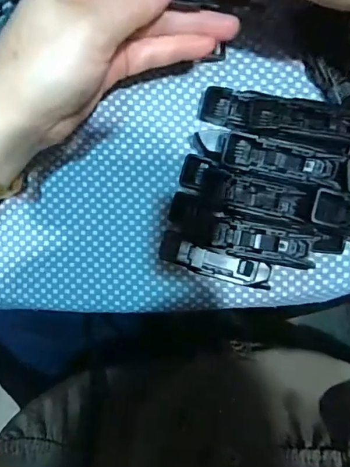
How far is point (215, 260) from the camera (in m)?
0.256
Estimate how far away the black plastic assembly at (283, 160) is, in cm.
23.5
